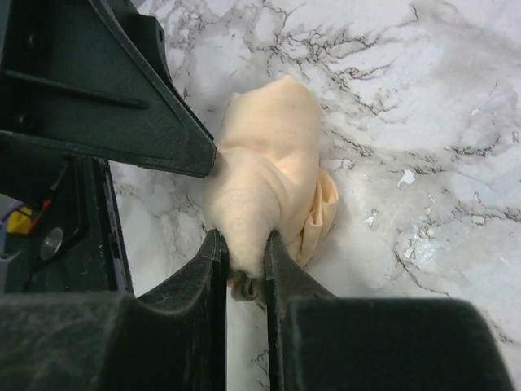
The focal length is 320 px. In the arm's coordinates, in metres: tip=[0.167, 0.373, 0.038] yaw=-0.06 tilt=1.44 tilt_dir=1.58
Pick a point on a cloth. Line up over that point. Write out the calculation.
Cloth: at (266, 185)
Where the gripper would land: (250, 239)
Error right in the image ≈ 0.019 m
Error up in the image ≈ 0.013 m
Image right, in the arm's axes = (cos(yaw), sin(yaw)) = (cos(-0.06), sin(-0.06)) = (0.998, -0.060)
Image up, in the arm's axes = (-sin(yaw), cos(yaw)) = (0.060, 0.998)
Move = error right * image right + error up * image up = 0.019 * (0.998, -0.060) + 0.013 * (0.060, 0.998) = (0.020, 0.012) m
Goal = tip + move = (0.167, 0.373) + (0.020, 0.012) = (0.187, 0.385) m
Distance to move = sqrt(0.020^2 + 0.012^2) = 0.023 m
Lined up before the move (within 0.02 m)? 0.023 >= 0.02, so no
